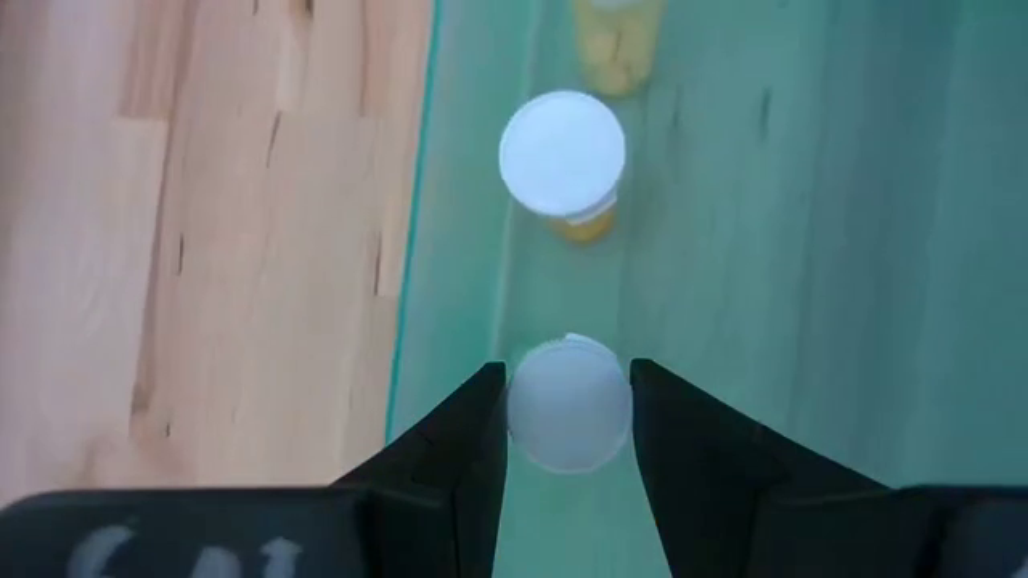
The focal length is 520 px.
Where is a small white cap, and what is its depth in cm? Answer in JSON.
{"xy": [562, 142], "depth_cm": 10.6}
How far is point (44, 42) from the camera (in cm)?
20.8
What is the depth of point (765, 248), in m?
0.160
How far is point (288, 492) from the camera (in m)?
0.037
